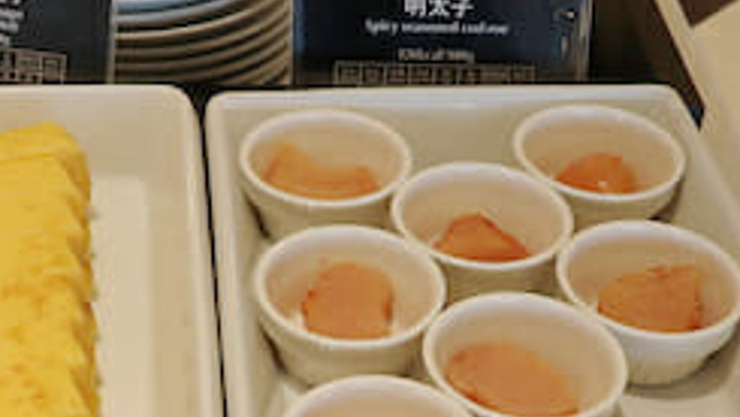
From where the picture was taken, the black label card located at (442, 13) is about 81.2cm away.
